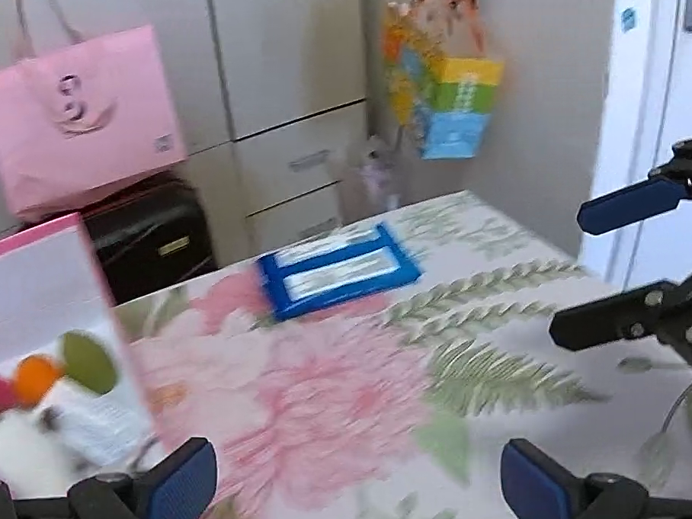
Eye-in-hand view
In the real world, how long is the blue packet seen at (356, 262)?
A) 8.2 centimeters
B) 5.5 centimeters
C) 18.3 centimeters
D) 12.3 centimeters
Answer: D
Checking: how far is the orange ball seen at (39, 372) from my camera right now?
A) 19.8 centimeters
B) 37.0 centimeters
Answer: B
